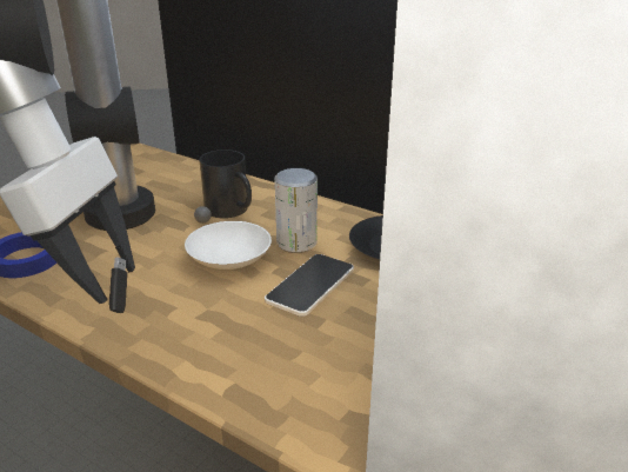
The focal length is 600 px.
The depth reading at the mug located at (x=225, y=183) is one hundred four centimetres.
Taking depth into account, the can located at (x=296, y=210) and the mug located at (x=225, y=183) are eighteen centimetres apart.
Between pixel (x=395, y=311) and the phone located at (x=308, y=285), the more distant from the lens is the phone located at (x=308, y=285).
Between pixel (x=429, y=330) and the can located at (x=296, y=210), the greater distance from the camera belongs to the can located at (x=296, y=210).
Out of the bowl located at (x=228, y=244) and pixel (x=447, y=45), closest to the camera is pixel (x=447, y=45).
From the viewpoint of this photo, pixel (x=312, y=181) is ninety-two centimetres away.
